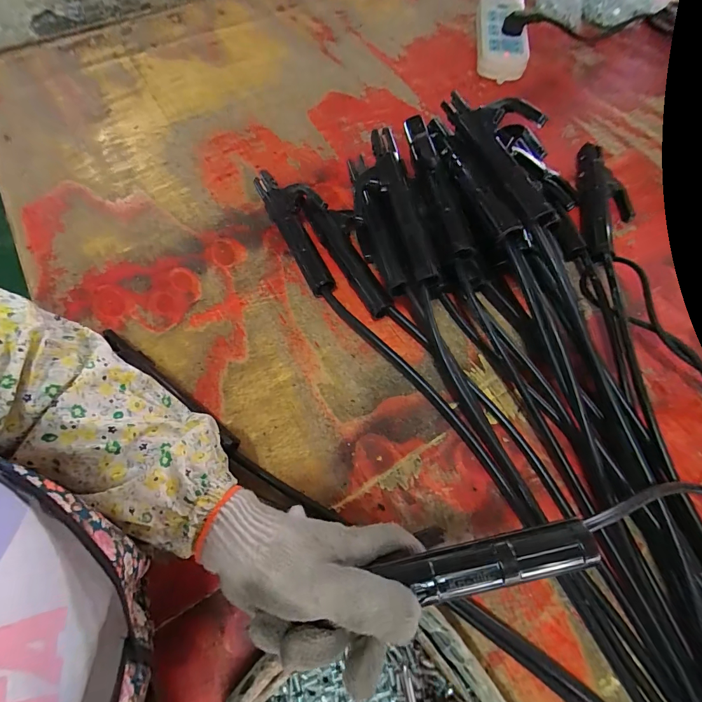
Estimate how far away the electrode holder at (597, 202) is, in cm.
47.0
